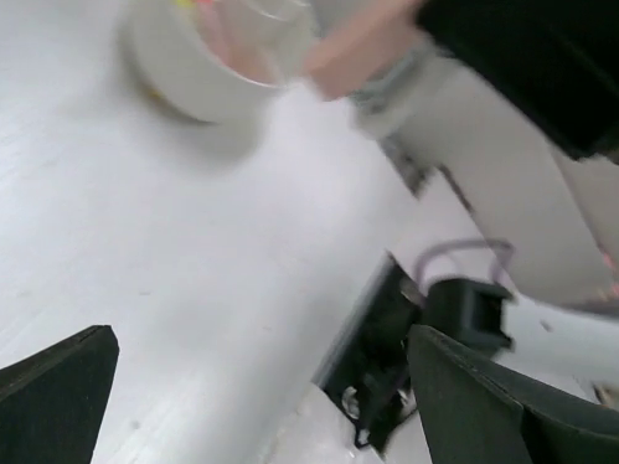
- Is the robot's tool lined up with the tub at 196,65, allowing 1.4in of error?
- No
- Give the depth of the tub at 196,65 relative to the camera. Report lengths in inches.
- 14.5in
